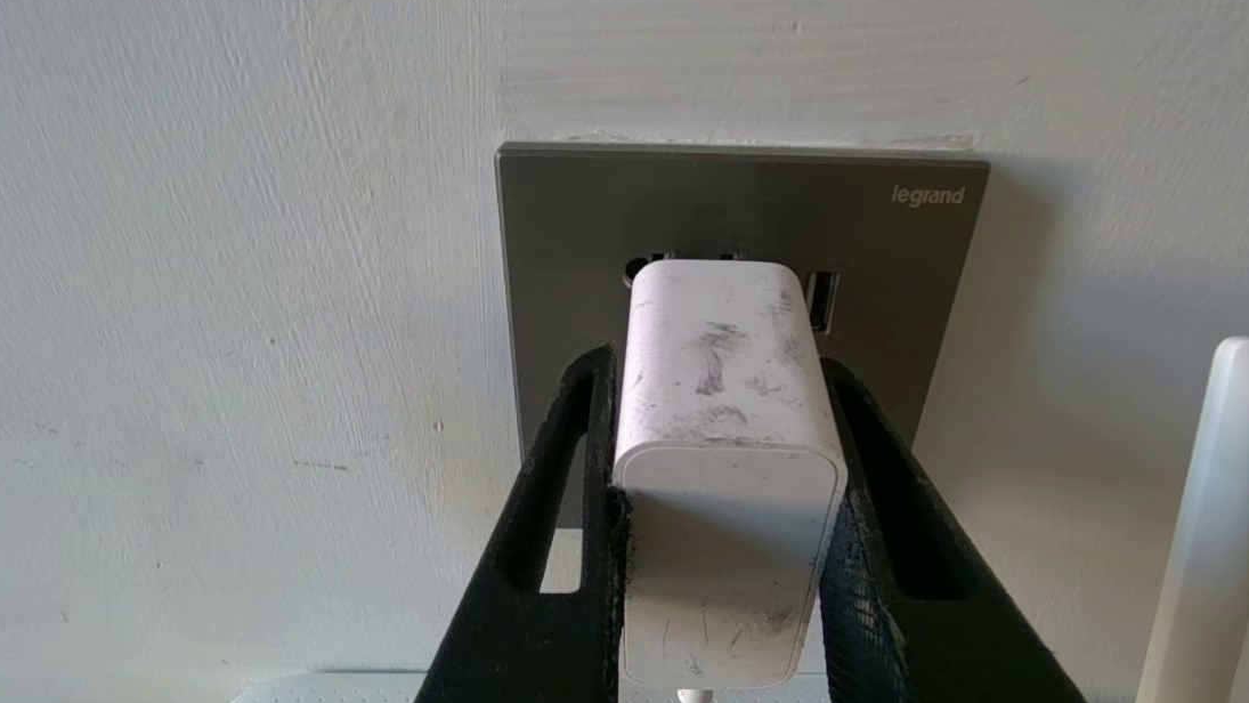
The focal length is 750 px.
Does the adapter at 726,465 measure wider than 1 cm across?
Yep
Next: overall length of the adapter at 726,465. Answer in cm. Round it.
At full length, the adapter at 726,465 measures close to 7 cm.
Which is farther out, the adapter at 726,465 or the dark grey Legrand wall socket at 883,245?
Of the adapter at 726,465 and the dark grey Legrand wall socket at 883,245, the more remote from the camera is the dark grey Legrand wall socket.
